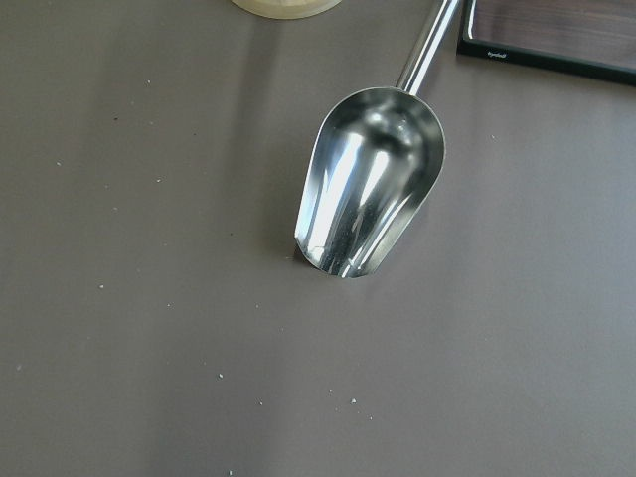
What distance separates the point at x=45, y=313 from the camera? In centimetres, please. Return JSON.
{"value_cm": 35.7}
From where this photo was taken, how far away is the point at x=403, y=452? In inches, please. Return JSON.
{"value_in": 13.3}
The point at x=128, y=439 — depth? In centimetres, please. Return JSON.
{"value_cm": 33.8}
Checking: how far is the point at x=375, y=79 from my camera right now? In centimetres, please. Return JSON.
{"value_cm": 40.1}
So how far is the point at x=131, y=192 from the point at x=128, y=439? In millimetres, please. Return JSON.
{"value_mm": 191}
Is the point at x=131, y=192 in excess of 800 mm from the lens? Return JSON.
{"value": false}
